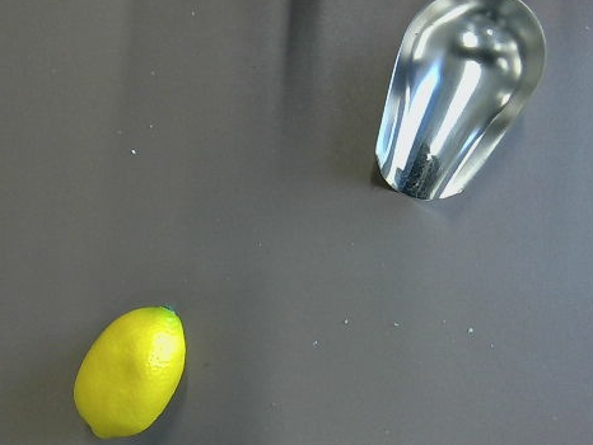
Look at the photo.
**Question:** Is the surface at <322, 1> less than 0.97 m out from the lens?
**Answer:** yes

**Question:** Find the distance between the surface at <106, 78> and the camera. Tell me briefly.
**Answer:** The distance from the camera to the surface at <106, 78> is 0.452 m.

**Question:** Could you estimate how far the surface at <160, 83> is from the camera? Tell me briefly.
**Answer:** Measured from the camera, the surface at <160, 83> is 0.451 m away.

